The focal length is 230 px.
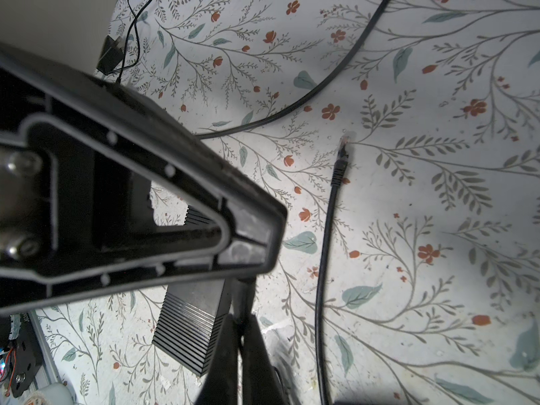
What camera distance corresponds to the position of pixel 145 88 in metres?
0.34

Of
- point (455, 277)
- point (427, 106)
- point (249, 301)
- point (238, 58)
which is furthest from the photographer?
point (238, 58)

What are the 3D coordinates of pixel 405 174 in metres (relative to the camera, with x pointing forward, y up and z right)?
(0.207, 0.022, 0.112)

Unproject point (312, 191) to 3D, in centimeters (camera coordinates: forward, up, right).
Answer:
(22.8, 1.0, 3.9)

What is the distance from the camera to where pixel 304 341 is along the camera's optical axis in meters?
0.21

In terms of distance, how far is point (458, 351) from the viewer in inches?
6.97

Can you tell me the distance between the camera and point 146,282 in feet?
0.20

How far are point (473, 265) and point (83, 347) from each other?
0.44 m

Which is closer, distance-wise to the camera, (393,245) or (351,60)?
(393,245)

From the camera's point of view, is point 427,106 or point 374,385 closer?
point 374,385

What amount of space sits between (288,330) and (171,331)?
0.12 metres

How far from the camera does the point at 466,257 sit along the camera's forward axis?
0.607 feet

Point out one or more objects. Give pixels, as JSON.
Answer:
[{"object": "clear plug", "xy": [344, 143]}]

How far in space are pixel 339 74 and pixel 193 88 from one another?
191mm

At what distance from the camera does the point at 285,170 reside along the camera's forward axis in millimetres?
240

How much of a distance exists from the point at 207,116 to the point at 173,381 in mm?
292

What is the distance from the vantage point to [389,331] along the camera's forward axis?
191mm

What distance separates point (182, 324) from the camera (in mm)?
218
